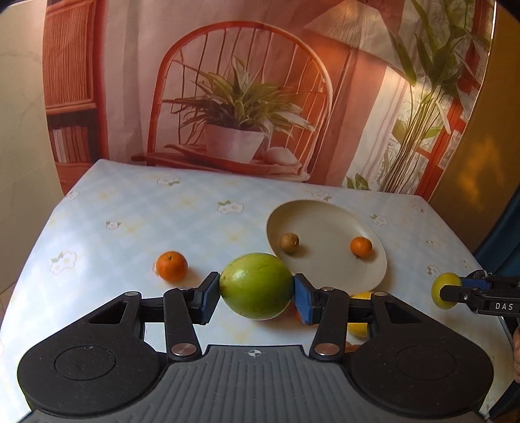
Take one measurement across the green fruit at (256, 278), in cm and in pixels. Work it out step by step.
True size ≈ 4.1 cm
Opposite edges: (256, 252), (256, 320)
Apparent size = 320 − 252 = 68 px
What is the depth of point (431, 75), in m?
0.436
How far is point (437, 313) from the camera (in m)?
0.295
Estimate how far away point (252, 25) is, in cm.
37.5
